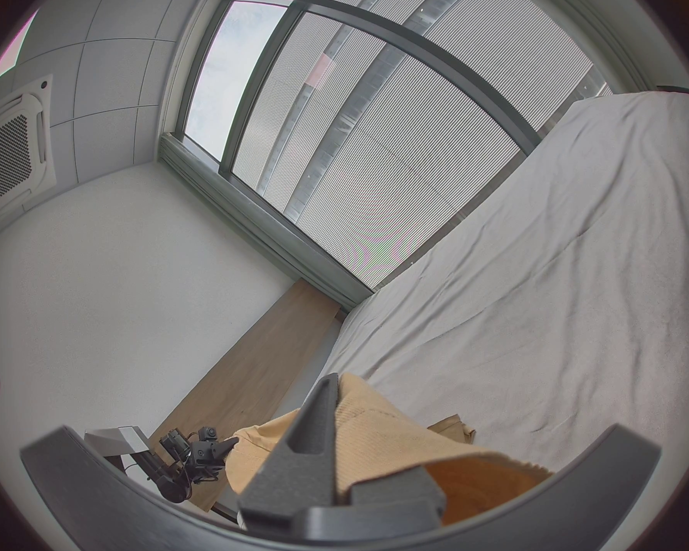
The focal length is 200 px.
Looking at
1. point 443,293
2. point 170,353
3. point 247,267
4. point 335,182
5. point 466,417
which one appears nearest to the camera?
point 466,417

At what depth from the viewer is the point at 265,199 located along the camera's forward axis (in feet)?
5.02

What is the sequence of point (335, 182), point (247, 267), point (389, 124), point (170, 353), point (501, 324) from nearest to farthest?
point (501, 324)
point (170, 353)
point (389, 124)
point (335, 182)
point (247, 267)

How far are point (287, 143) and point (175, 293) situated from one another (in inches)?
49.22

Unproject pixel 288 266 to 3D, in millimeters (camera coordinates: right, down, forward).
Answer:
(-434, -69, 1528)

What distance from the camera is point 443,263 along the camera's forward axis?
0.80 meters

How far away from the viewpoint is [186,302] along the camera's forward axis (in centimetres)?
102.3

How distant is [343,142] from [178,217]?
1.42m

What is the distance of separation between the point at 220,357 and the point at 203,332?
178 mm

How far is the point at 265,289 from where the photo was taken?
1.43 m

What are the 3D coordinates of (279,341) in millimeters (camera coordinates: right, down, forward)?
(-393, 402, 1151)

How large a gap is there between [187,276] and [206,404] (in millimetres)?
820

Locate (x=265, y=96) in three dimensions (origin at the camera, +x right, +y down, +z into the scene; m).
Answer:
(-0.570, -1.296, 1.073)

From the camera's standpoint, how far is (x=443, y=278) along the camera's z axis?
71.9 centimetres

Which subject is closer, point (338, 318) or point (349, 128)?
point (349, 128)

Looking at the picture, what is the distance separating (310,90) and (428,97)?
730 millimetres

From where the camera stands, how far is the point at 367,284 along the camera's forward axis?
1535 mm

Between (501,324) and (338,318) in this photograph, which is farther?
(338,318)

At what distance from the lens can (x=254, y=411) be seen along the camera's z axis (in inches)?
32.45

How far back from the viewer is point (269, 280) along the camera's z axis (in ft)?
4.88

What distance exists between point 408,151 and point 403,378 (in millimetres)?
1126

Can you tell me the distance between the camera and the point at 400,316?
0.81 m

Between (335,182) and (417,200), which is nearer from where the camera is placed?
(417,200)
